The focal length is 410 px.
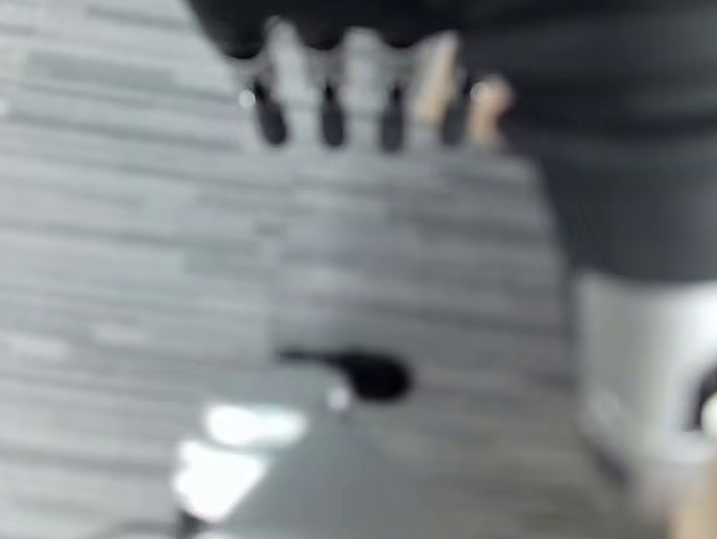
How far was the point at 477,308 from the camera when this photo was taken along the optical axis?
1.912 ft

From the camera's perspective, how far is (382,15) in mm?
72

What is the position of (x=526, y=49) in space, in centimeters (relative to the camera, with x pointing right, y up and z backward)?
(2.9, 3.8, -7.0)

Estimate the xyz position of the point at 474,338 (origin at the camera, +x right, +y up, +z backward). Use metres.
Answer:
(0.167, -0.100, -0.583)

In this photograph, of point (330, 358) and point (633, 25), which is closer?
point (633, 25)

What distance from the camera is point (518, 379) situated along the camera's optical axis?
0.586 metres

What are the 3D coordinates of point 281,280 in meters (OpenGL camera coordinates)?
(-0.106, -0.016, -0.575)

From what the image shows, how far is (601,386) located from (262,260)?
1.507 ft

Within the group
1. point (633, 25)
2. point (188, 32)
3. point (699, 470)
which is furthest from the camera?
point (188, 32)

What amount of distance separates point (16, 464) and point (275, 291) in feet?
1.378

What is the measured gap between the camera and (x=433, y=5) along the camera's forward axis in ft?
0.242

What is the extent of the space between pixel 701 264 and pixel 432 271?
0.450 meters

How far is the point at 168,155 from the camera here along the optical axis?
568 mm

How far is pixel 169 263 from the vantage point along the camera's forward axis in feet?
1.877

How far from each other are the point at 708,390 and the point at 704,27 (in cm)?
15.0

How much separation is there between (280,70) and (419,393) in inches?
19.16

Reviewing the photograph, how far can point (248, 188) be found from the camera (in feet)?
1.876

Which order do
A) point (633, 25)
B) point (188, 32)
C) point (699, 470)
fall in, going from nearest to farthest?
point (633, 25) < point (699, 470) < point (188, 32)

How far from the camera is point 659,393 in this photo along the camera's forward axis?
6.92 inches

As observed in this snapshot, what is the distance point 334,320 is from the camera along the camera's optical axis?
0.578m

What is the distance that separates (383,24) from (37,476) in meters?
0.738

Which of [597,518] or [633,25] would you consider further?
[597,518]
